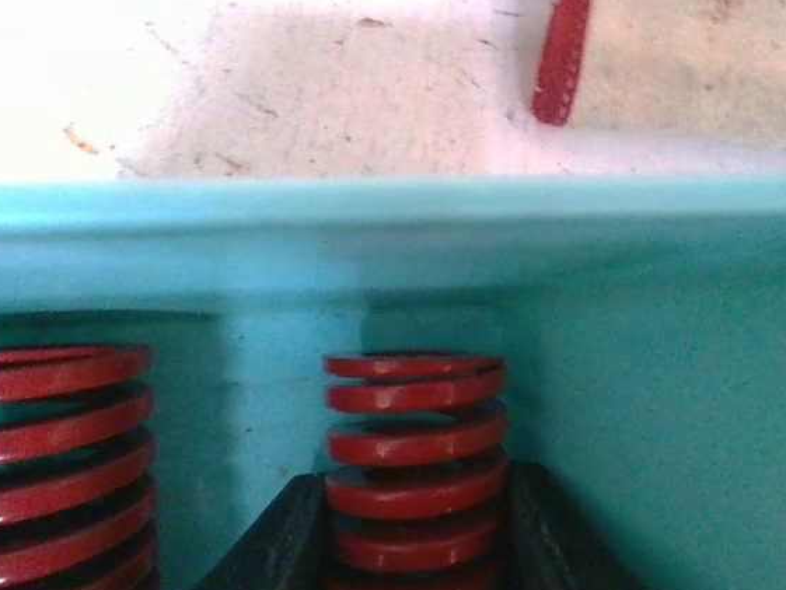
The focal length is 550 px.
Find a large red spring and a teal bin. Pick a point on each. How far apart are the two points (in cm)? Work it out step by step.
Large red spring: at (414, 496), depth ≈ 7.6 cm
Teal bin: at (669, 316), depth ≈ 6.0 cm
Gap across the image ≈ 3.8 cm
Depth gap = 7.6 − 6.0 = 1.6 cm
Distance = √(gap across the image² + depth gap²) = √(3.8² + 1.6²) = 4.1 cm
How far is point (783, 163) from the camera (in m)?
0.12
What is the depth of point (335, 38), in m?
0.10
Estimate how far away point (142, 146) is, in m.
0.10
